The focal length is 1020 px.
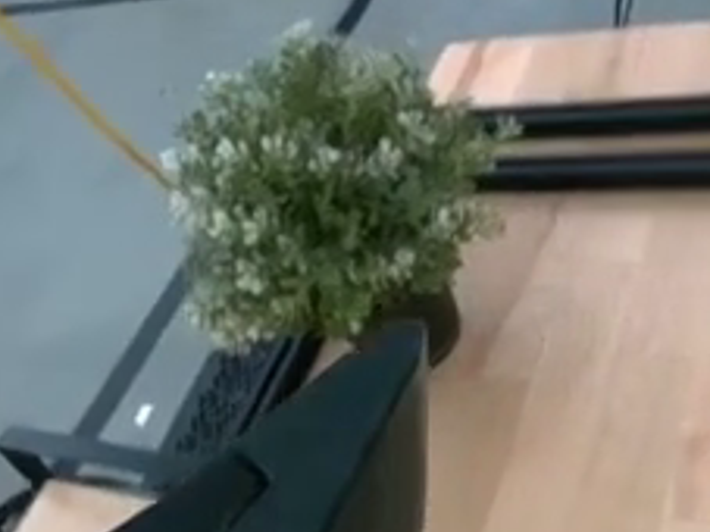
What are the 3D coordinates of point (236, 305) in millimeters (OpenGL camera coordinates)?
(-58, -19, -532)

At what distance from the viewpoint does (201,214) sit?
525 millimetres

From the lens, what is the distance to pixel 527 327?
62.4cm

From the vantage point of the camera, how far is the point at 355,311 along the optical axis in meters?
0.51

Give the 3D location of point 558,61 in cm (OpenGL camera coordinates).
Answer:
(16.2, 16.4, -78.4)

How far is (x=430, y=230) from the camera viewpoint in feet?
1.69

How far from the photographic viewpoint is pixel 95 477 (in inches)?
18.89

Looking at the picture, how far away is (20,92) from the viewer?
3218 mm

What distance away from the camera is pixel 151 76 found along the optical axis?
2.96m

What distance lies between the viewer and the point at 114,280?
2371 mm

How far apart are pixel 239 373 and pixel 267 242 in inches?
8.44

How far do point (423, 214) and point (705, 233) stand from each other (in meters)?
0.21

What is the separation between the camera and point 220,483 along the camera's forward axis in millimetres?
72

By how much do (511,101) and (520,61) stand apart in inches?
2.14

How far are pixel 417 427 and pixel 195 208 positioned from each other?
17.60 inches

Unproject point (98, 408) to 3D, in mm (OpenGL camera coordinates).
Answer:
(-492, -272, -2095)

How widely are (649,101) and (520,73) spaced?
13.5cm
